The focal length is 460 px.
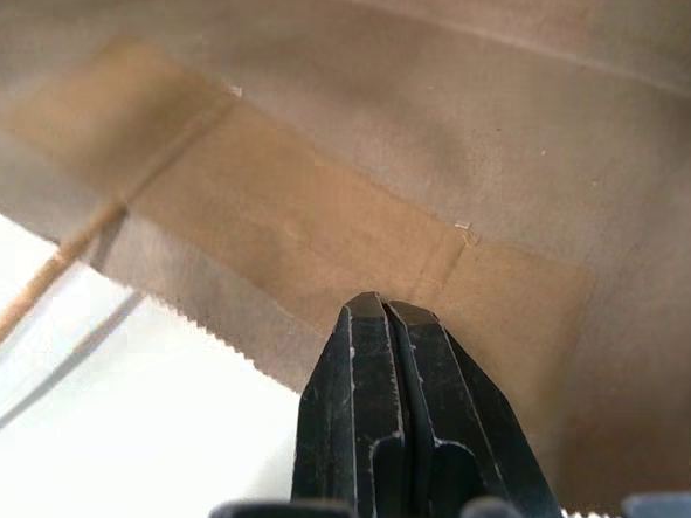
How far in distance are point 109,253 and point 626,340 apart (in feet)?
0.41

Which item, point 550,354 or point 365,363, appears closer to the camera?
point 365,363

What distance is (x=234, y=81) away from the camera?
14.1 cm

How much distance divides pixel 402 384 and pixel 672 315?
69mm

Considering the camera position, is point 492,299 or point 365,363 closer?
point 365,363

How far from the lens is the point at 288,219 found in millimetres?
118

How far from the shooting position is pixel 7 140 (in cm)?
13.1

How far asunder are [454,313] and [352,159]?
0.166 feet

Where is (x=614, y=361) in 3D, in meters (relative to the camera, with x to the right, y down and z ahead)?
(0.057, 0.022, 0.097)

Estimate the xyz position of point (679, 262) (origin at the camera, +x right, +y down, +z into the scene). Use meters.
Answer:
(0.077, 0.001, 0.104)

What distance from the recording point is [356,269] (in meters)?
0.11

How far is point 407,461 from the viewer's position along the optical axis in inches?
2.42

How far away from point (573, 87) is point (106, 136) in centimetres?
13.3

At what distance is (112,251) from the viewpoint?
0.12m

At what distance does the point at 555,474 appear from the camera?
88 mm

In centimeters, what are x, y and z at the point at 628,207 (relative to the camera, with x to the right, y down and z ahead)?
(7.0, -1.3, 11.2)

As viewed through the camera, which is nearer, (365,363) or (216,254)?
(365,363)

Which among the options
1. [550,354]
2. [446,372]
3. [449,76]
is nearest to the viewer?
[446,372]

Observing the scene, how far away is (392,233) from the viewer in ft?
0.38

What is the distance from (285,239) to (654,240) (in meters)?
0.09

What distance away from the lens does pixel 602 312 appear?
102mm

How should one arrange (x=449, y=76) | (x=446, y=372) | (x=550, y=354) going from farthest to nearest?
(x=449, y=76)
(x=550, y=354)
(x=446, y=372)
